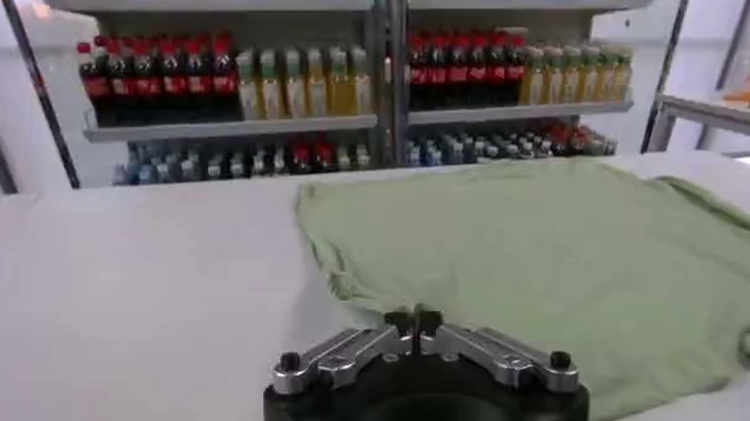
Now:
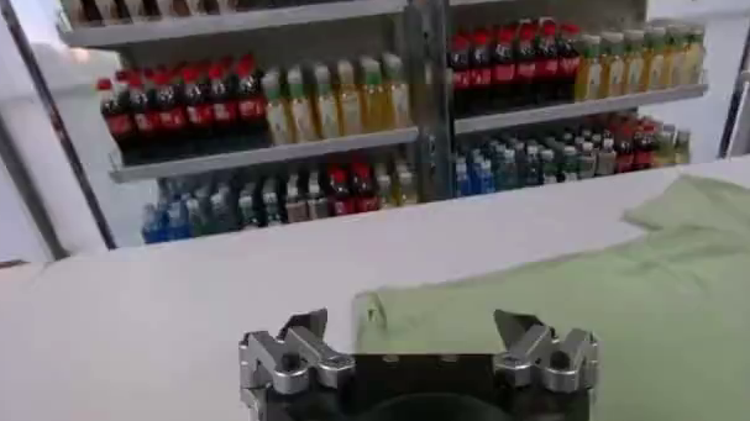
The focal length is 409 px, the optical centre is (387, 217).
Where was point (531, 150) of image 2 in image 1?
[479, 145]
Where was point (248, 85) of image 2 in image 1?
[224, 62]
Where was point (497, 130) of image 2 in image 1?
[448, 124]
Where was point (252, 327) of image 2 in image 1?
[213, 240]
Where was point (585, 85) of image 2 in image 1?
[528, 92]
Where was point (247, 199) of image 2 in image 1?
[215, 168]
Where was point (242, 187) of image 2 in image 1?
[211, 157]
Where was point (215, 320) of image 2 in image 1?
[184, 235]
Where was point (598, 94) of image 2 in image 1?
[539, 101]
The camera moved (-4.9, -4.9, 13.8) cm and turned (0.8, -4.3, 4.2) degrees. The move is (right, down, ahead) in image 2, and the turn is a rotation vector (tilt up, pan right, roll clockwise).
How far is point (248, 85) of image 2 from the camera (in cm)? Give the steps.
Match in image 1: (224, 62)
Lens distortion: small
Without the rotation = (224, 62) rotated by (-0.8, 4.3, -4.2) degrees = (249, 83)
Shift in y = 83 - 85 = -2 px, too small to triangulate
Estimated depth ≈ 113.3 cm
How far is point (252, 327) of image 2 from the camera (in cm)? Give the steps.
Match in image 1: (213, 240)
Lens distortion: small
Without the rotation = (213, 240) rotated by (-0.8, 4.3, -4.2) degrees = (250, 256)
Shift in y = 256 - 327 = -71 px
Pixels from centre = 256 - 217 = 39 px
Depth = (focal length × move down - pixels from centre × move ahead) / shift = (409 × (-4.9) - 39 × 13.8) / (-71) = (-2004.1 - 538.2) / (-71) = -2542.3 / (-71) = 35.8 cm
